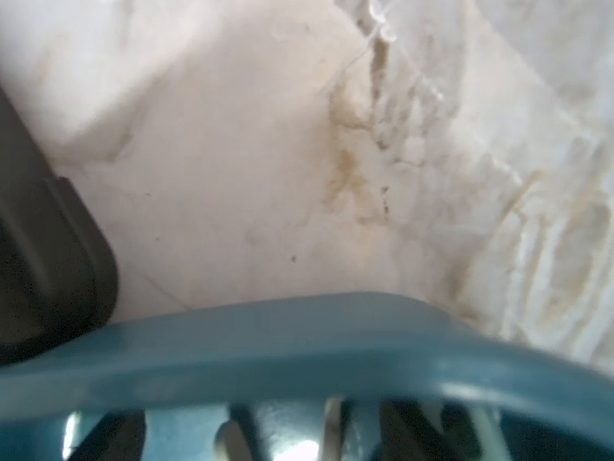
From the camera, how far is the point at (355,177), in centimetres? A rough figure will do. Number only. 10
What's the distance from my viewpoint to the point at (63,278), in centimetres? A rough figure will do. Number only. 9
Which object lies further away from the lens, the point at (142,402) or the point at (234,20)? point at (234,20)
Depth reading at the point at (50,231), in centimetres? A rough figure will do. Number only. 9
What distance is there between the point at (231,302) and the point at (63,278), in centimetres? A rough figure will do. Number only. 5
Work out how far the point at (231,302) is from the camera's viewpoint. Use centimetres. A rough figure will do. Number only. 11
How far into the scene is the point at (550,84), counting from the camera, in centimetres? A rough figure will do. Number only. 10
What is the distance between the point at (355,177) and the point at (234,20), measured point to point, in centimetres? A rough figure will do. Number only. 6
